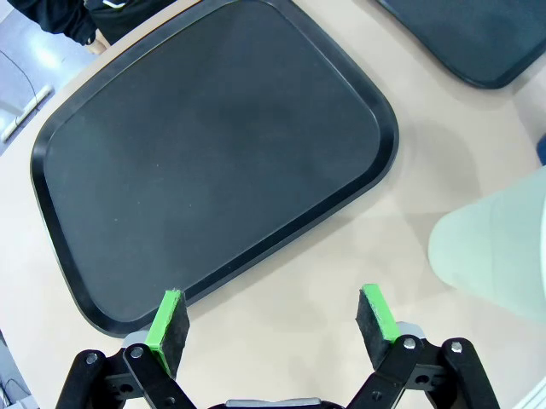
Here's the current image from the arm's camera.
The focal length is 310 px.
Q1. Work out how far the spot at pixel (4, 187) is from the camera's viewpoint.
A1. I'd say 11.8 inches.

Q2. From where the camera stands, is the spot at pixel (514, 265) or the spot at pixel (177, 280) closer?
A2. The spot at pixel (514, 265) sits closer.

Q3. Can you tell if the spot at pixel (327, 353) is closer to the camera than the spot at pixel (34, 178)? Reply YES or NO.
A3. YES

